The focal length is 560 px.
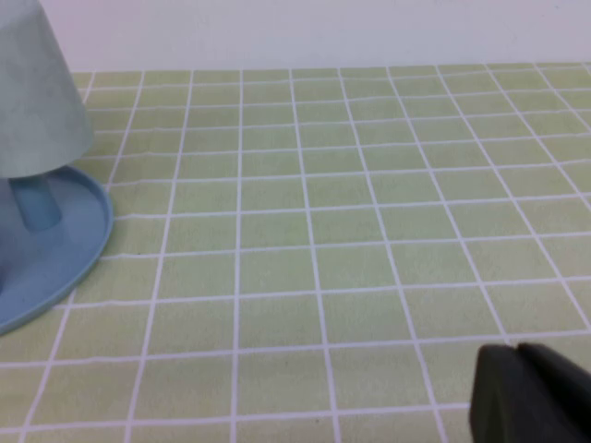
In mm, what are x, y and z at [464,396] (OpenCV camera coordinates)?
(90, 85, 286)

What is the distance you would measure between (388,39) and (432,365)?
0.383 meters

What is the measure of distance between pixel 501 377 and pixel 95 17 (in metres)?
0.550

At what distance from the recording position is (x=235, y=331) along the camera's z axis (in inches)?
12.51

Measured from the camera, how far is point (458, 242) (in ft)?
1.243

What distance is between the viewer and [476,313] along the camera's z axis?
0.330 metres

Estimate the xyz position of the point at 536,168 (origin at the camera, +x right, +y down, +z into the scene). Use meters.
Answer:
(0.197, -0.048, 0.447)

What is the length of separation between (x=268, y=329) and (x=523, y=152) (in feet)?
0.914

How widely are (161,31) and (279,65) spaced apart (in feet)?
0.403

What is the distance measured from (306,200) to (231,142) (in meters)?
0.104

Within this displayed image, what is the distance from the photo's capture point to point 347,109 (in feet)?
1.723

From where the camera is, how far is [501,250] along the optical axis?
1.221 ft

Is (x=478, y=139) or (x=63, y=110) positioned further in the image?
(x=478, y=139)

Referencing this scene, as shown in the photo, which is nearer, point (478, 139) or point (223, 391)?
point (223, 391)

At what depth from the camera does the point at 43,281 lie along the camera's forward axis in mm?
344

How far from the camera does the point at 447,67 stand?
23.20 inches

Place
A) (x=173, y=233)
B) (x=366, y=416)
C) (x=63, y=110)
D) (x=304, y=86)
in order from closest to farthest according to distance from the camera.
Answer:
(x=366, y=416) → (x=63, y=110) → (x=173, y=233) → (x=304, y=86)

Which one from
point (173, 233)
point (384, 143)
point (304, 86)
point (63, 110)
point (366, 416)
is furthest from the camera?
point (304, 86)

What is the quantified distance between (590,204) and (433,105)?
0.175 m

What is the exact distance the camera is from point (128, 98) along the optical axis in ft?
1.766

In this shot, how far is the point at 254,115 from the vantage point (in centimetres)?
51.5

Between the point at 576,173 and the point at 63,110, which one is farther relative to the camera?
the point at 576,173

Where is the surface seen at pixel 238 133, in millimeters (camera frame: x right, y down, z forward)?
(-44, -84, 491)
